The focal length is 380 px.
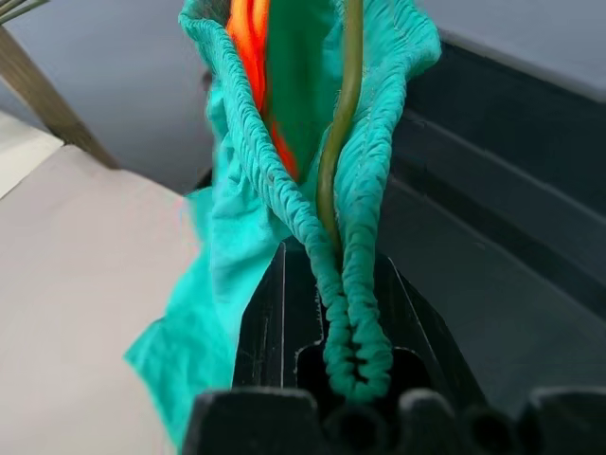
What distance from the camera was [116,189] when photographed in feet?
1.47

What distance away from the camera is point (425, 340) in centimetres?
6.1

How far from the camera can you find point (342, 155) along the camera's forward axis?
0.08m

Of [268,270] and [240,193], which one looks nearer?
[268,270]

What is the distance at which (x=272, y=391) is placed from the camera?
49mm

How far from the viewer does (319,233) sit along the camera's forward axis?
0.224 ft

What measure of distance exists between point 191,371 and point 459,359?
0.779 feet

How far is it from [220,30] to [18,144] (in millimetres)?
560

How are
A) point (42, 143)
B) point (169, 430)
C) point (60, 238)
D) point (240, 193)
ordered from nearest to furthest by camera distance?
1. point (240, 193)
2. point (169, 430)
3. point (60, 238)
4. point (42, 143)

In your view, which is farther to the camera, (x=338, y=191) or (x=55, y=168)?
(x=55, y=168)

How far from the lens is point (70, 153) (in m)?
0.50

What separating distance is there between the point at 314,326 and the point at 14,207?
530 millimetres

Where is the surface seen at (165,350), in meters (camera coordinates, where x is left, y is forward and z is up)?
(0.099, 0.274, -0.095)

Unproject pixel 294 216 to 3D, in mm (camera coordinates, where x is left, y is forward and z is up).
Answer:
(1, 70, 1)

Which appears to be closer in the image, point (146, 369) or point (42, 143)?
point (146, 369)

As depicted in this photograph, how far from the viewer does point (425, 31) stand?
0.10m

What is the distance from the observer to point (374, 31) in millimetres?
103

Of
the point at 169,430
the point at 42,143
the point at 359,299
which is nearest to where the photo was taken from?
the point at 359,299

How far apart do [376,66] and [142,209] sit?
37.9 centimetres

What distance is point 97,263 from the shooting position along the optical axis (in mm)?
385

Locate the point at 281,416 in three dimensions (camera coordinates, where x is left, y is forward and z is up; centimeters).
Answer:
(0.2, 4.7, -2.5)

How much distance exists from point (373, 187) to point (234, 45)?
7.0 cm
